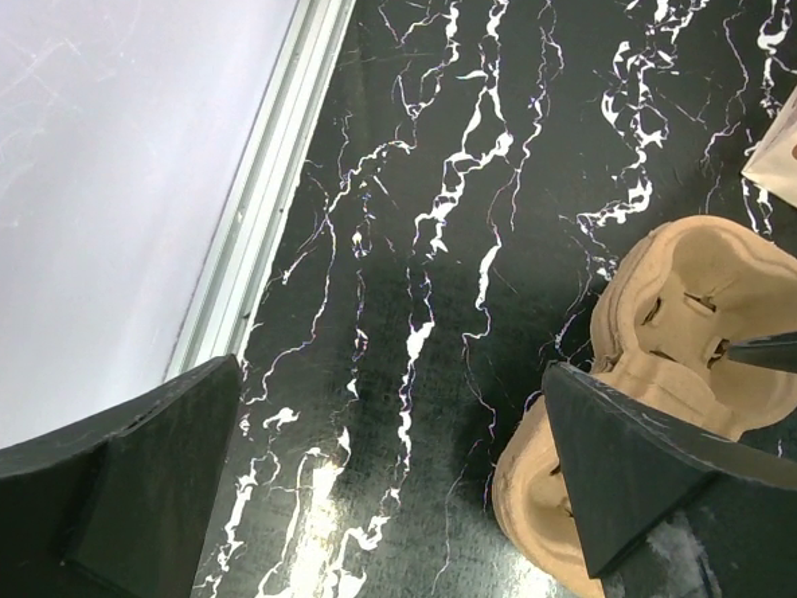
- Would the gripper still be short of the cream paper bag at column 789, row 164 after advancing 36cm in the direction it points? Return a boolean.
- false
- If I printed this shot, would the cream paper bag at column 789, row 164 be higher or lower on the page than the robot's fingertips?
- higher
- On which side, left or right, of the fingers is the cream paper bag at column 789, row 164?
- right
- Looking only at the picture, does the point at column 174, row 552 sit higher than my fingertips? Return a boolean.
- false
